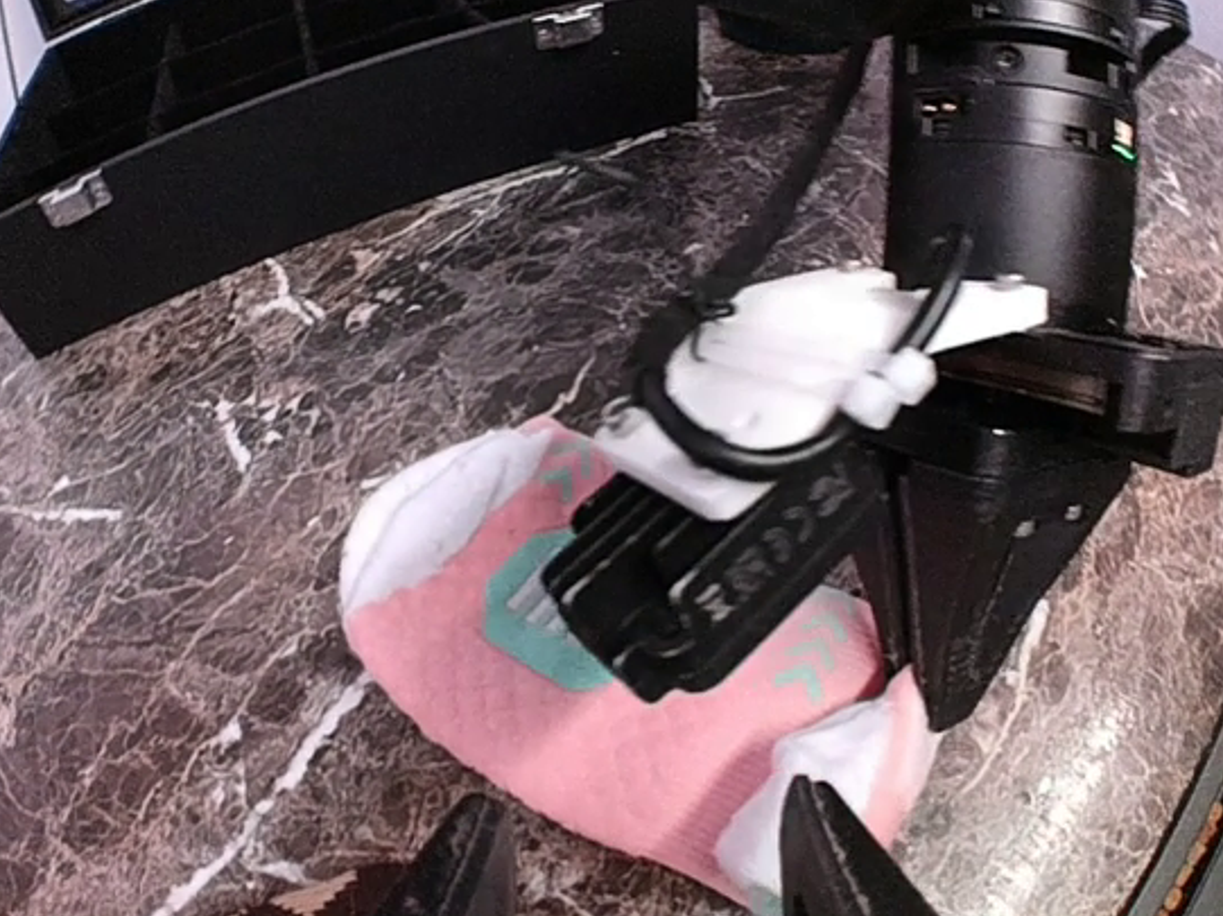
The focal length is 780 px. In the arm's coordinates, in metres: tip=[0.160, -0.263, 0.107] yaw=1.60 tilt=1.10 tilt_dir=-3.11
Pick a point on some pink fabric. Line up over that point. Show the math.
Pink fabric: pixel (640, 779)
Going straight down, the gripper lands at: (647, 880)
Gap right in the image: about -0.001 m
Gap up in the image: about 0.023 m
Image right, in the arm's axes = (cos(yaw), sin(yaw)) = (cos(1.60), sin(1.60)) = (-0.029, 1.000)
Image up, in the arm's axes = (-sin(yaw), cos(yaw)) = (-1.000, -0.029)
Move = gap right * image right + gap up * image up = -0.001 * (-0.029, 1.000) + 0.023 * (-1.000, -0.029) = (-0.023, -0.002) m
Goal = tip + move = (0.160, -0.263) + (-0.023, -0.002) = (0.137, -0.265) m
Length of the move = sqrt((-0.023)^2 + (-0.002)^2) = 0.023 m
Lined up before the move (within 0.02 m)? 0.023 >= 0.02, so no
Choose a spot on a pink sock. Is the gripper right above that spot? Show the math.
Pink sock: pixel (455, 627)
Going straight down, the gripper lands at: (647, 880)
Gap right in the image: about -0.050 m
Gap up in the image: about 0.062 m
Image right, in the arm's axes = (cos(yaw), sin(yaw)) = (cos(1.60), sin(1.60)) = (-0.029, 1.000)
Image up, in the arm's axes = (-sin(yaw), cos(yaw)) = (-1.000, -0.029)
Move = gap right * image right + gap up * image up = -0.050 * (-0.029, 1.000) + 0.062 * (-1.000, -0.029) = (-0.061, -0.052) m
Goal = tip + move = (0.160, -0.263) + (-0.061, -0.052) = (0.099, -0.315) m
Length of the move = sqrt((-0.061)^2 + (-0.052)^2) = 0.080 m
Lined up (within 0.02 m)? 0.080 >= 0.02, so no
